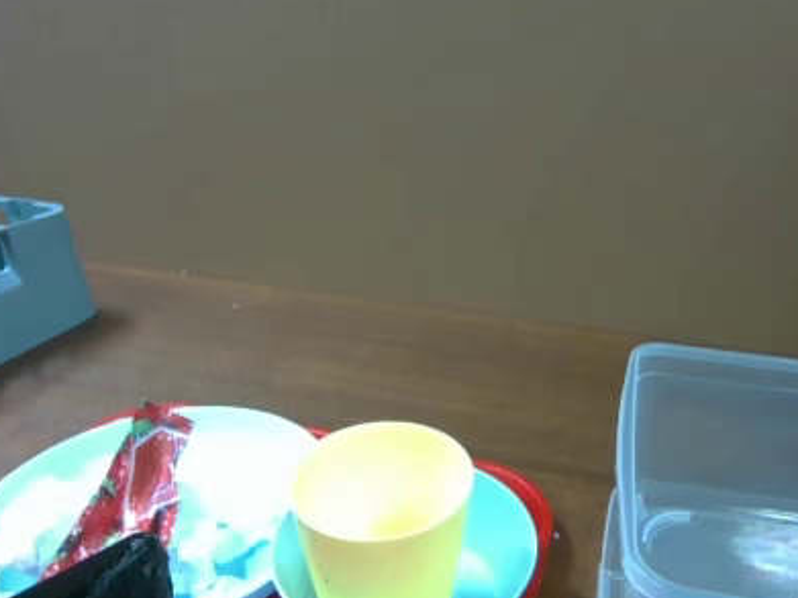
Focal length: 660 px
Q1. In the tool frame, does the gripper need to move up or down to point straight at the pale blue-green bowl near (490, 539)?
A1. down

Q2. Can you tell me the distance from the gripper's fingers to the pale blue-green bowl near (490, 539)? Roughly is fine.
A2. approx 25 centimetres

